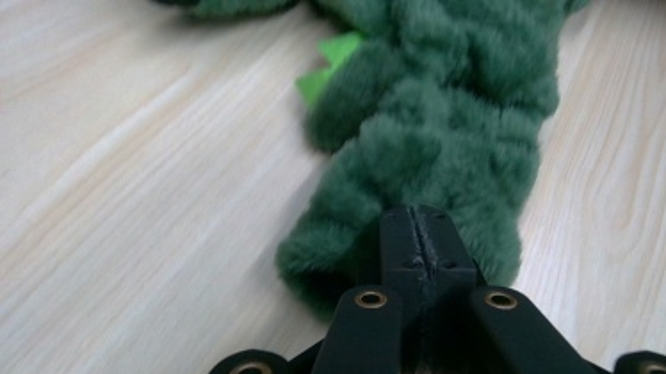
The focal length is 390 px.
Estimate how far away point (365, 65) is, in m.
0.12
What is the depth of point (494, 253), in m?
0.10
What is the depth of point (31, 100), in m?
0.12
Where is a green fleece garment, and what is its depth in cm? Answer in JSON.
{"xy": [417, 152], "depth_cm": 9.8}
